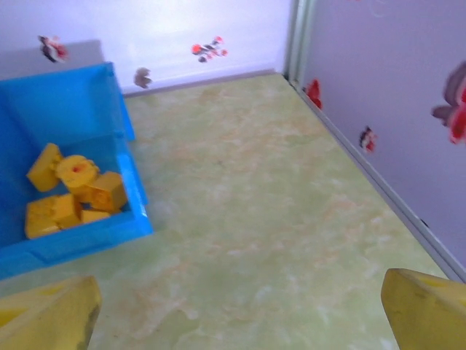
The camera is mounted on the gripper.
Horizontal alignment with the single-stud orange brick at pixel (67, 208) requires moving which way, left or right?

left

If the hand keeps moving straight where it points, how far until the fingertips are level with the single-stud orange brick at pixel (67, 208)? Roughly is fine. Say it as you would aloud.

twenty-one centimetres

